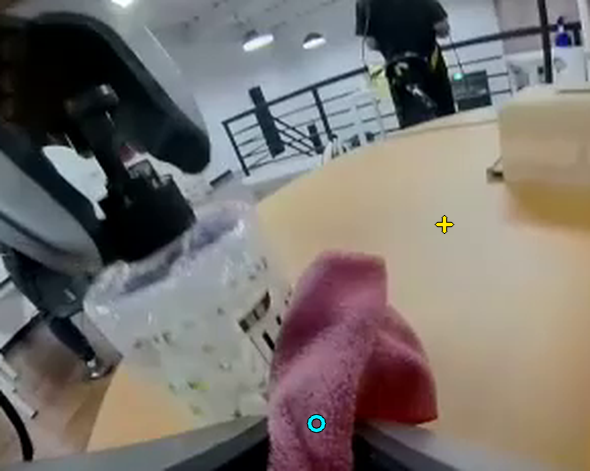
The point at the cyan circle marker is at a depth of 7.9 centimetres.
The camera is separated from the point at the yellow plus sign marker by 27.1 centimetres.
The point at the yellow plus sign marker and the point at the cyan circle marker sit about 24.4 centimetres from each other.
